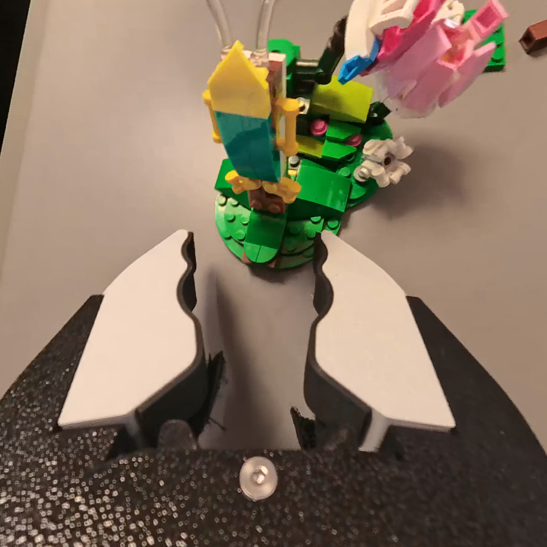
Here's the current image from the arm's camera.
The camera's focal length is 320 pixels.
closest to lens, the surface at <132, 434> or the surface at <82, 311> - the surface at <132, 434>
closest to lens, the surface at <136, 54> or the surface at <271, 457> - the surface at <271, 457>
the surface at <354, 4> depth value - 0.10 m
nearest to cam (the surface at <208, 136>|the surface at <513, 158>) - the surface at <513, 158>
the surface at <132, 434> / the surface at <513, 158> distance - 0.18 m
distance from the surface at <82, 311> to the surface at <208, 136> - 0.12 m
